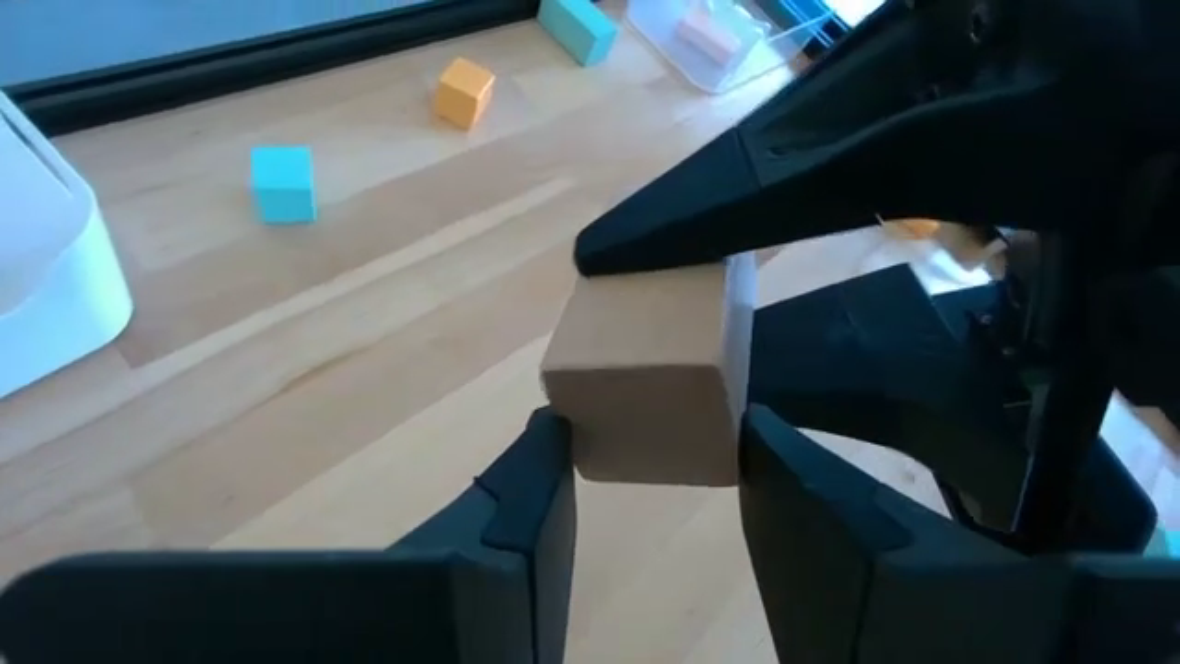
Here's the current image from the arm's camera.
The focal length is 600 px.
<question>Quick one: is the orange block at (465, 82) under 1 cm wide? True or false?</question>
<answer>False.</answer>
<question>I'd like the distance from the camera to the teal block at (281, 163).</question>
<answer>Looks like 32.7 cm.</answer>
<question>What is the true 3D distance from the teal block at (281, 163) to the orange block at (465, 82)?</question>
<answer>My estimate is 14.0 cm.</answer>
<question>What's your best estimate of how long the teal block at (281, 163) is?</question>
<answer>It's about 4.3 cm long.</answer>
